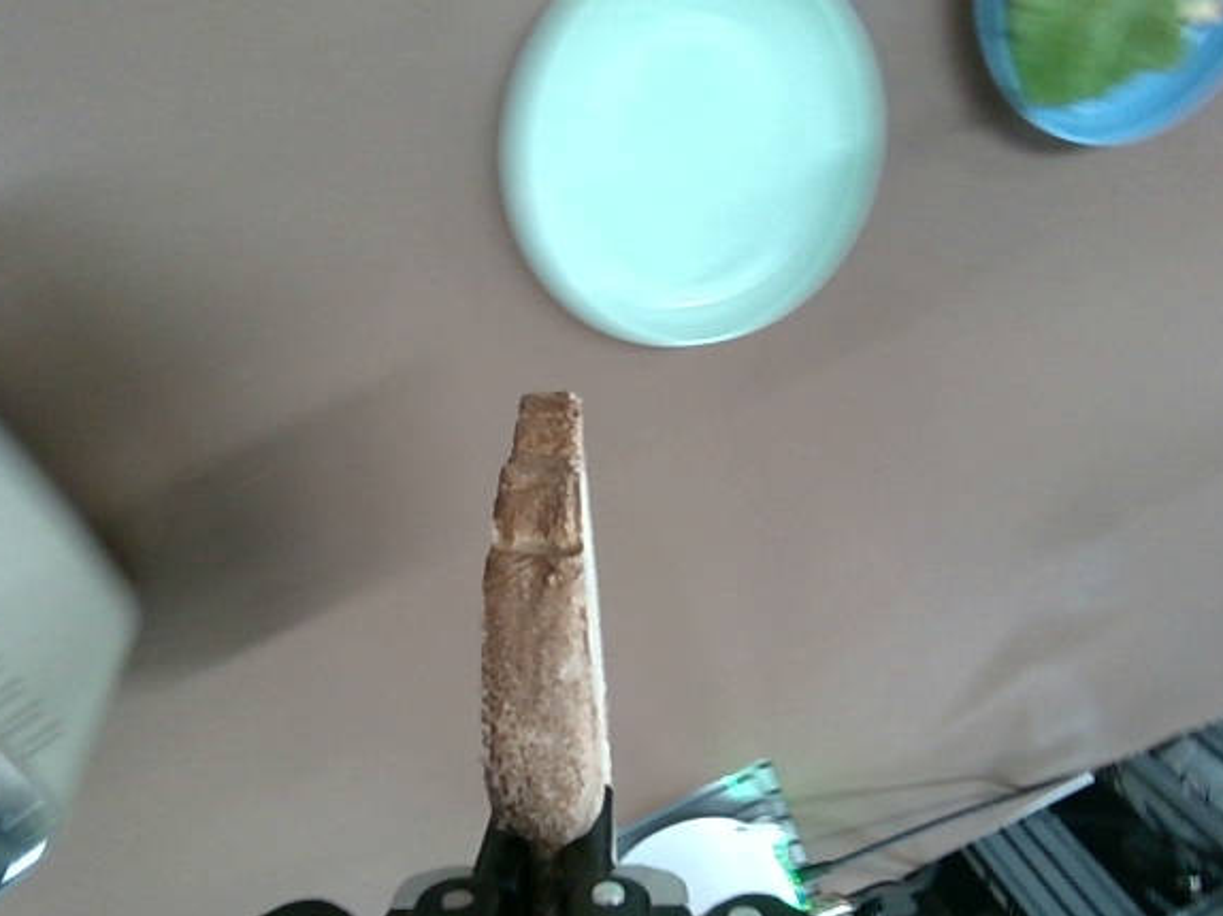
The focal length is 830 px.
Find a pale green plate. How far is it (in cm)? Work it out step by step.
Pixel: (693, 143)
Opposite edges: (501, 173), (878, 173)
Apparent size = 878 − 501 = 377 px
Actual size ≈ 21.4 cm
Depth = focal length × actual size ÷ apparent size = 830 × 21.4 ÷ 377 = 47.1 cm
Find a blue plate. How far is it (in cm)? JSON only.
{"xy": [1151, 101], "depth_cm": 48.9}
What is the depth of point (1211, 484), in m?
0.683
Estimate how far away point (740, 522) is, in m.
0.577
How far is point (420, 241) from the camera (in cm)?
43.6
